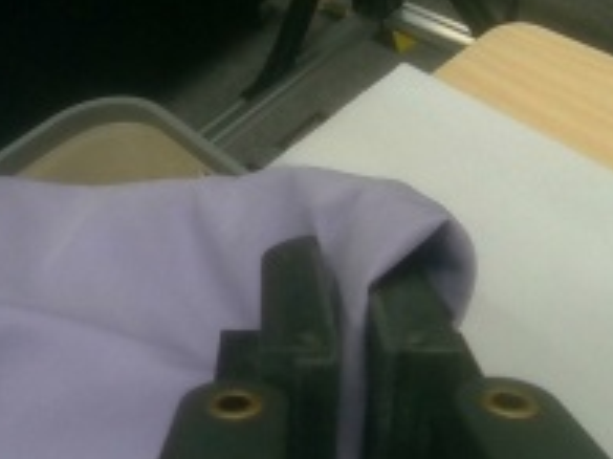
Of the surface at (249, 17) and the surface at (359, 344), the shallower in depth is the surface at (359, 344).
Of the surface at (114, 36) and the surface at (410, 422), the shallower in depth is the surface at (410, 422).
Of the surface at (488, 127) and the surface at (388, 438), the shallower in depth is the surface at (388, 438).
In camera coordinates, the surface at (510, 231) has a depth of 0.331 meters.
